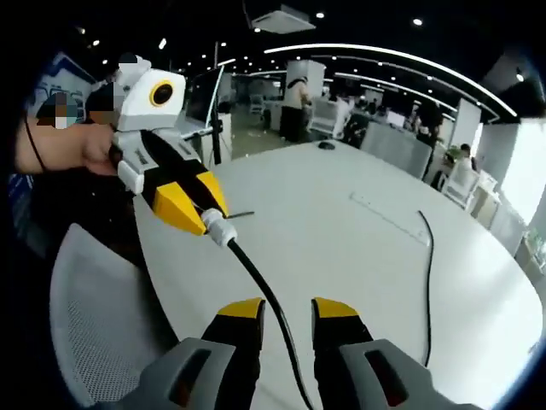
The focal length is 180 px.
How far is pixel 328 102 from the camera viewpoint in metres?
2.274

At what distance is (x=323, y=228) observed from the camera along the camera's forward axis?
0.427m

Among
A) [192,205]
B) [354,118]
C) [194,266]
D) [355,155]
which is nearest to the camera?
[192,205]

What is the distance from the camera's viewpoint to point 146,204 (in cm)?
42.9

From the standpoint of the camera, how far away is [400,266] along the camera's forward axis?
341mm

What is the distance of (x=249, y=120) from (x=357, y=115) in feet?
10.009

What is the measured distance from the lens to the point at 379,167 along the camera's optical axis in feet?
2.744

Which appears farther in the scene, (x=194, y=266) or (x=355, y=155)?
(x=355, y=155)

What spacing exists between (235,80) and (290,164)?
499.8 centimetres

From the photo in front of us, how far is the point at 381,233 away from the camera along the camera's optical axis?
0.429 metres

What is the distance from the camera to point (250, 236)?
38.5cm

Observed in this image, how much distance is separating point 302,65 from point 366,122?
3.153 meters

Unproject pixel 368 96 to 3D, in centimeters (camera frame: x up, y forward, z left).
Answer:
(263.0, 312.7, -196.7)

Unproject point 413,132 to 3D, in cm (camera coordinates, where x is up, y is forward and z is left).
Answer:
(138.9, 230.9, -231.1)

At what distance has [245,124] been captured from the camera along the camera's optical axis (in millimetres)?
4269

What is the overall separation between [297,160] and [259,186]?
0.288 metres

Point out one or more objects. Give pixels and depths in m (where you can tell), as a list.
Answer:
- cable (275, 310)
- gland (219, 231): 0.124 m

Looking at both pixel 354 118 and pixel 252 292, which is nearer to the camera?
pixel 252 292
